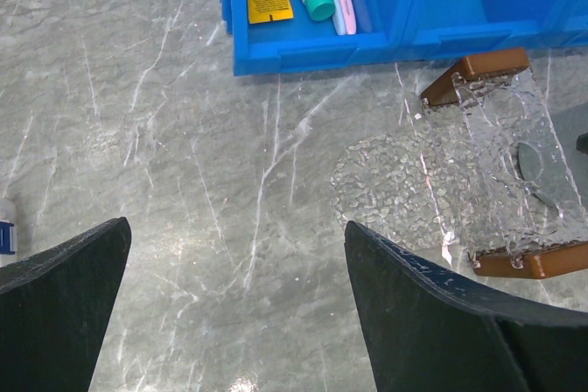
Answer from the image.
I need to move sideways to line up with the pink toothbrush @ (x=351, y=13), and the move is 4 inches to the right.
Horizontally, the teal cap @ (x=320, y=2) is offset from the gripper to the right.
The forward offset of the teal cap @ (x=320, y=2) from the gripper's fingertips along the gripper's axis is 12 inches.
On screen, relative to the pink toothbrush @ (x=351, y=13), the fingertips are lower.
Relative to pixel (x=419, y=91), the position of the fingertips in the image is lower.
